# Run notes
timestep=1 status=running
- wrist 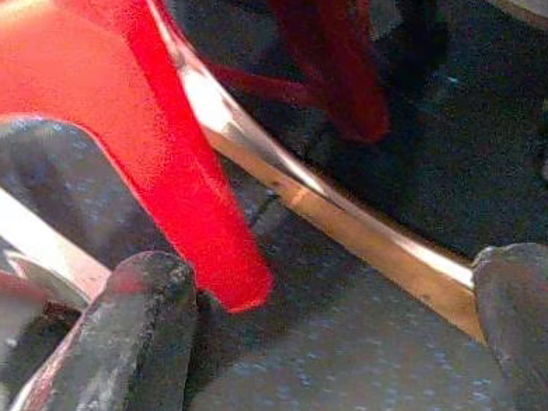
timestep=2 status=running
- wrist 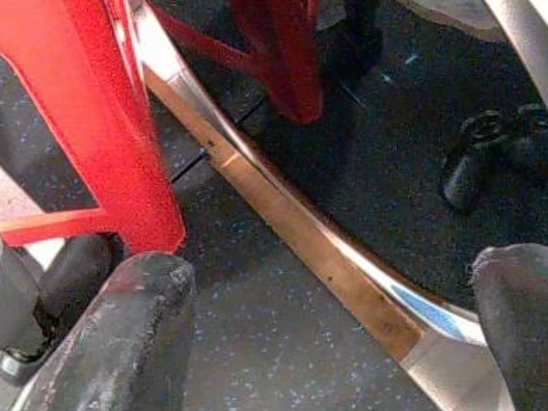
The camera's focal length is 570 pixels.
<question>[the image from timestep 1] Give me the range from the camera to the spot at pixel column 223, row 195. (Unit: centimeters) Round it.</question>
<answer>49</answer>
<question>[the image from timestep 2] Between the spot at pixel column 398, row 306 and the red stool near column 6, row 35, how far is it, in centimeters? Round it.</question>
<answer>58</answer>
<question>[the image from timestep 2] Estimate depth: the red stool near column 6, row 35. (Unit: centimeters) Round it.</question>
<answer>32</answer>
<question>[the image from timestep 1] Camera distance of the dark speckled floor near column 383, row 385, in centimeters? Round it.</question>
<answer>64</answer>
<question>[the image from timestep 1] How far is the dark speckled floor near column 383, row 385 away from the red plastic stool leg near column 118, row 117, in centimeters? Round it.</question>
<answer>45</answer>
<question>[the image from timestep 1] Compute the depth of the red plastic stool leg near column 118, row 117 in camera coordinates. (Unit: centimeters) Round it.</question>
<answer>35</answer>
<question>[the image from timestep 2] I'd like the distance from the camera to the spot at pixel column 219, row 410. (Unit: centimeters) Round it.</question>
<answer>66</answer>
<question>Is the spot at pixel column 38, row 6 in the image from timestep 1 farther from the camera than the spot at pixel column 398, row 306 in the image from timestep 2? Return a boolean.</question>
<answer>False</answer>
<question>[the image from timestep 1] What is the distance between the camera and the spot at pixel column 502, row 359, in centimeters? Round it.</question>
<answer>9</answer>
